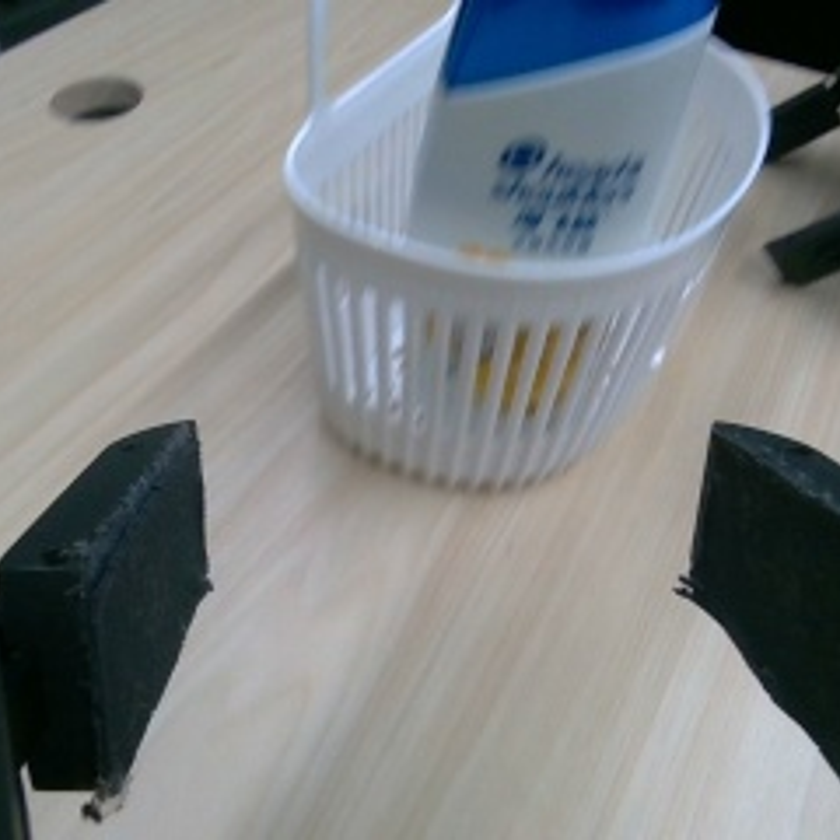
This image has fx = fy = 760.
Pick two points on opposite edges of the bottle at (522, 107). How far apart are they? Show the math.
Actual span ≈ 5.3 cm
Edges: (440, 84), (668, 150)
Apparent span = sqrt((668 - 440)^2 + (150 - 84)^2) = 237 px
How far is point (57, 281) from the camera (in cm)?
31.7
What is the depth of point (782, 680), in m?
0.083
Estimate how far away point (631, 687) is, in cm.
21.7
